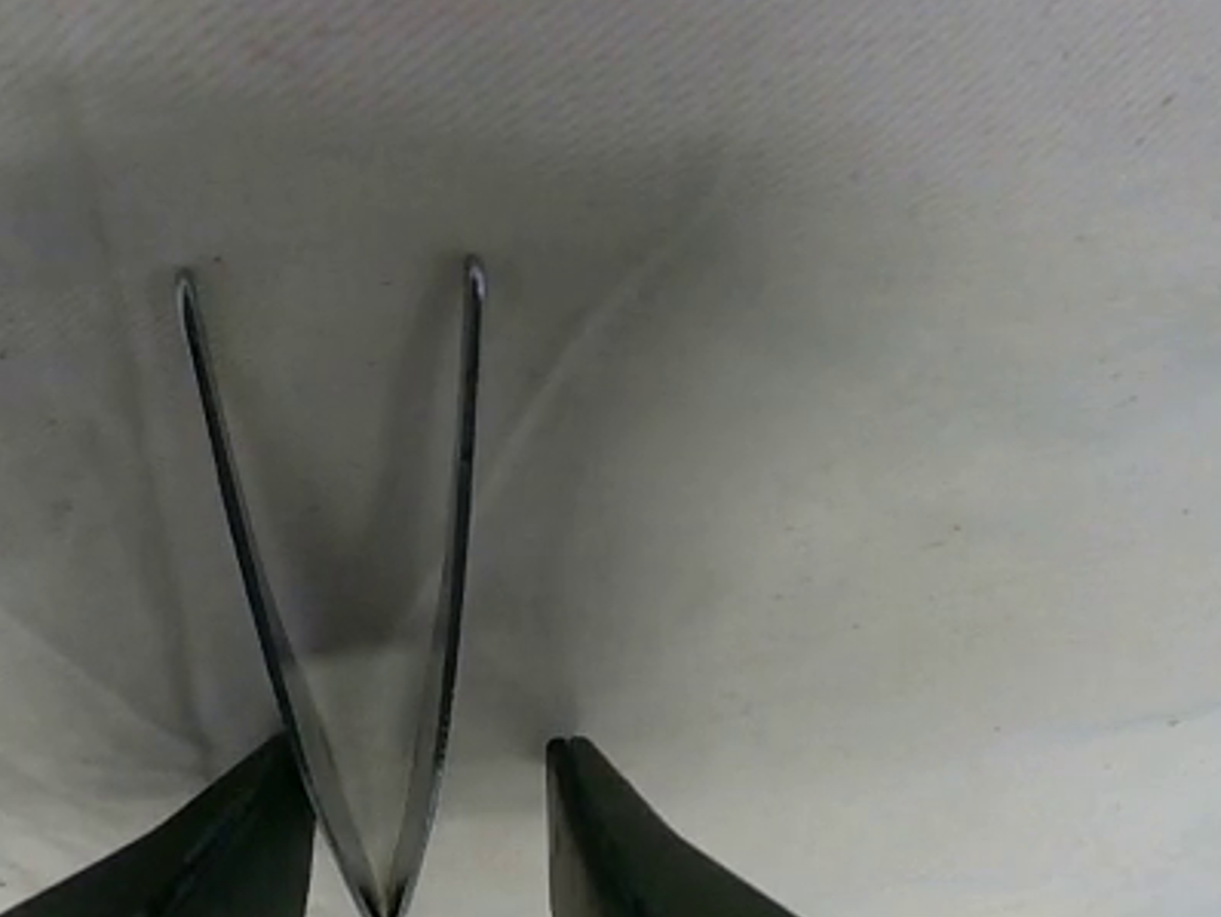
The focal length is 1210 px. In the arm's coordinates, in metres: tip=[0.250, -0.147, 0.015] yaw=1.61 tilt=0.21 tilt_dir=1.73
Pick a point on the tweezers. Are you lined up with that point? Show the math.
Tweezers: pixel (385, 903)
Where the gripper would land: (428, 756)
Gap right in the image ≈ -0.007 m
Gap up in the image ≈ -0.037 m
Image right, in the arm's axes = (cos(yaw), sin(yaw)) = (cos(1.61), sin(1.61)) = (-0.039, 0.999)
Image up, in the arm's axes = (-sin(yaw), cos(yaw)) = (-0.999, -0.039)
Move = gap right × image right + gap up × image up = -0.007 × (-0.039, 0.999) + (-0.037) × (-0.999, -0.039) = (0.037, -0.006) m
Target = tip + move = (0.250, -0.147) + (0.037, -0.006) = (0.287, -0.153) m
Length of the move = √(0.037² + (-0.006)²) = 0.037 m
Lined up (within 0.02 m)? 0.037 ≥ 0.02, so no
